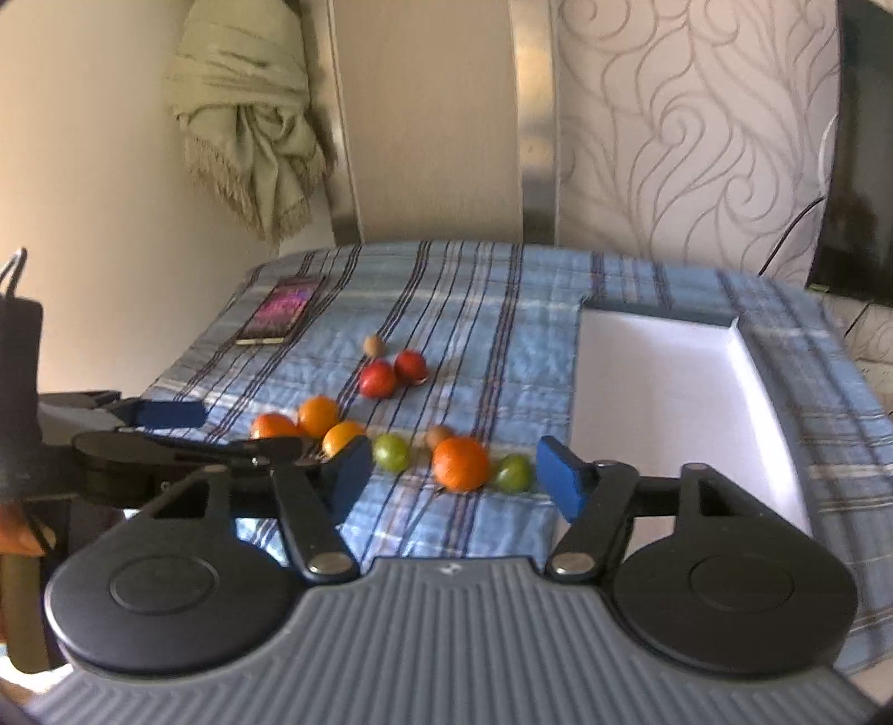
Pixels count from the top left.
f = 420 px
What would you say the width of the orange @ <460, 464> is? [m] Approximately 0.037 meters
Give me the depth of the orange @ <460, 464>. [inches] Approximately 10.1 inches
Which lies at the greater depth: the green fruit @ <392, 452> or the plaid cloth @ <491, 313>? The plaid cloth
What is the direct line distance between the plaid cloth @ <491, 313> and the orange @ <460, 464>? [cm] Approximately 23.1 centimeters
